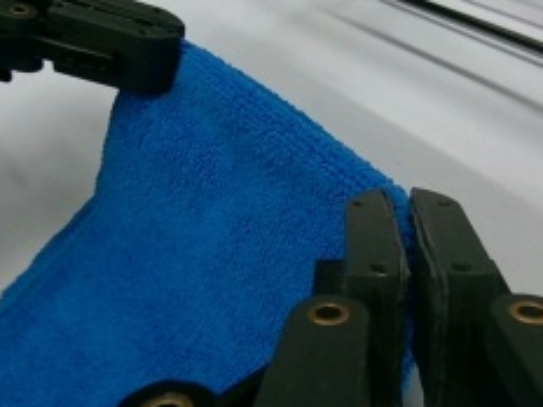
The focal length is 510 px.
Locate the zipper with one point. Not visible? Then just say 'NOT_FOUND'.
NOT_FOUND
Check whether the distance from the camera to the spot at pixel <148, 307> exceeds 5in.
yes
